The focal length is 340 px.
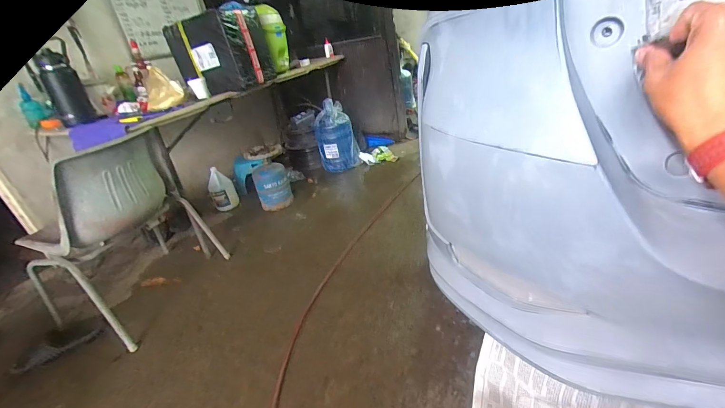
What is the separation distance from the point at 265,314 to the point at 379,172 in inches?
51.25

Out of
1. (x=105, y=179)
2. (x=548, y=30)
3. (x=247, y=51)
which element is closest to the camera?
(x=548, y=30)

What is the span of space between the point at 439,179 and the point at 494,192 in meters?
0.11

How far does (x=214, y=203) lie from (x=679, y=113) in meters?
2.18

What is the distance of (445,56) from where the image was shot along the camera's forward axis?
1.529 ft

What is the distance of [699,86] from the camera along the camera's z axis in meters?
0.26

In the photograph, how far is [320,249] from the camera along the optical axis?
1.63 metres

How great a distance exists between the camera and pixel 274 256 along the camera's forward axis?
159.2 cm

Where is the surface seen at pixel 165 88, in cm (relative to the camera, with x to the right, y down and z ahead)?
(-87.2, -51.4, 152.8)

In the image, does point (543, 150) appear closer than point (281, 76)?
Yes

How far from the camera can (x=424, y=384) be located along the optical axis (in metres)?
0.97

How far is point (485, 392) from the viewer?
0.66 metres

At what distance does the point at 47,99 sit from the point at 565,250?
6.167ft

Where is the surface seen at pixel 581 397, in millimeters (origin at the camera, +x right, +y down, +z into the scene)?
(329, 290, 501)

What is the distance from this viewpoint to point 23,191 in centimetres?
148.8

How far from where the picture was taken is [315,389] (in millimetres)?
1020

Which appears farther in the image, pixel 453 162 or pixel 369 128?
pixel 369 128

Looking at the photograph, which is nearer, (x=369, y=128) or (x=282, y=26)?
(x=282, y=26)

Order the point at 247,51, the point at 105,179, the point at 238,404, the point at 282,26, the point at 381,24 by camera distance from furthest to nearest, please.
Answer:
the point at 381,24 → the point at 282,26 → the point at 247,51 → the point at 105,179 → the point at 238,404

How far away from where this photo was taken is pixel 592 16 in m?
0.36

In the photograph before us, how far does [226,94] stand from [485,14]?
1.49 metres

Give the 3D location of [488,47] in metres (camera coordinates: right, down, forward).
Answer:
(0.152, -0.188, 0.399)

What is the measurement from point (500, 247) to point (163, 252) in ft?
6.13
